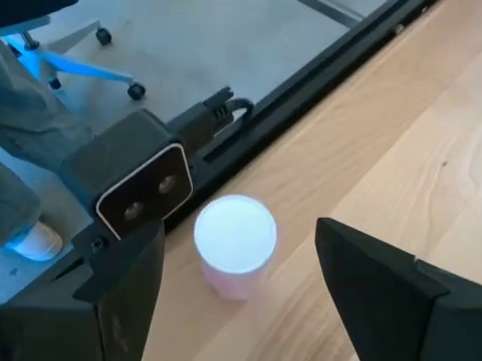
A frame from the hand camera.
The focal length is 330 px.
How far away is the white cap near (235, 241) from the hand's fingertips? Around 0.8 centimeters to the white cap near (235, 241).
